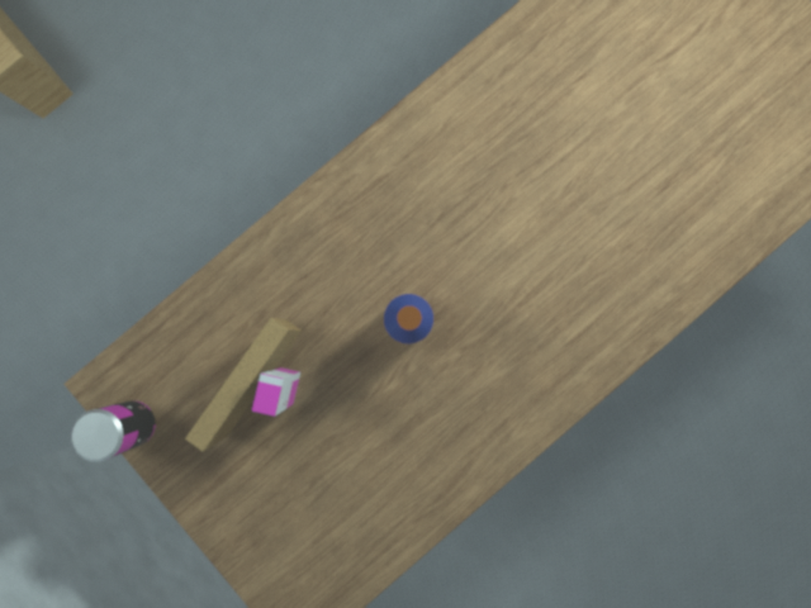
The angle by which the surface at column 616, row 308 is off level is 0 deg.
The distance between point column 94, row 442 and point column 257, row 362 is 22.7 centimetres.
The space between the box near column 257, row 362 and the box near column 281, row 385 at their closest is 0.7 centimetres.
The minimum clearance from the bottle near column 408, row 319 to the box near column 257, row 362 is 12.0 centimetres.
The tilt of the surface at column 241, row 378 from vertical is 90 deg.
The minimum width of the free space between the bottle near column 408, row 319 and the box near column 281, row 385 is 13.8 centimetres.
